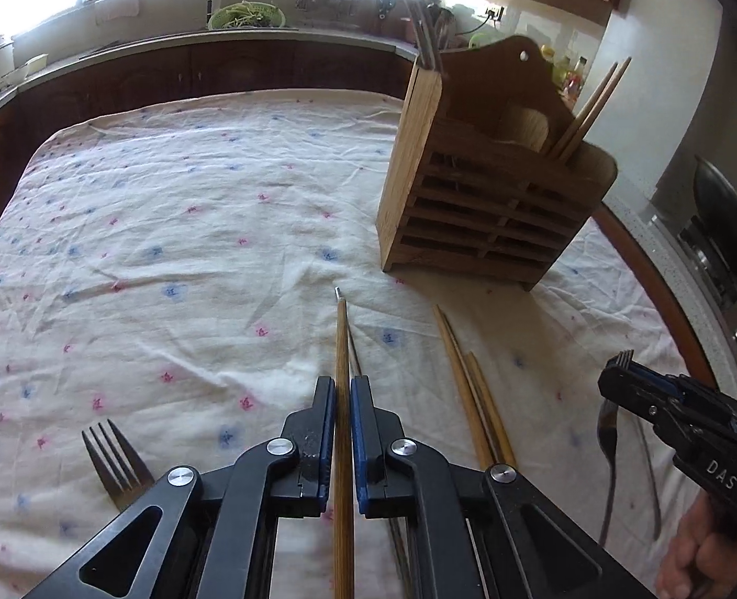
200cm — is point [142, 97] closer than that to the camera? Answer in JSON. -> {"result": true}
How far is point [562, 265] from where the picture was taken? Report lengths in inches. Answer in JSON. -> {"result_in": 12.0}
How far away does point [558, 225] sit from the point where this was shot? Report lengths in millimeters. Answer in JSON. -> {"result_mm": 205}
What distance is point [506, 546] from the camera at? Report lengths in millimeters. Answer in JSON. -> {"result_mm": 47}
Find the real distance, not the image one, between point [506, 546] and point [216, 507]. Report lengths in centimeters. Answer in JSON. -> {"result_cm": 6.6}
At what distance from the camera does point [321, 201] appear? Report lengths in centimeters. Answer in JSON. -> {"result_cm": 26.5}
